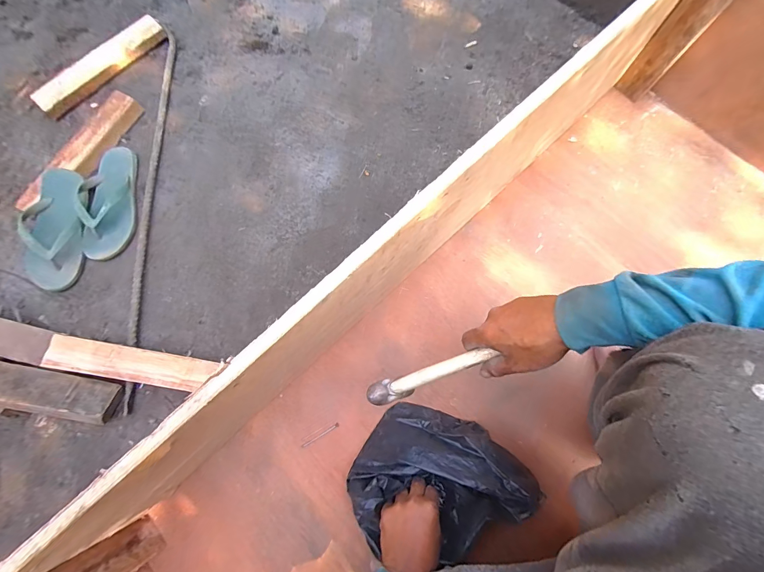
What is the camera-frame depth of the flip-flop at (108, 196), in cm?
76.6
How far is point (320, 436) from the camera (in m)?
0.571
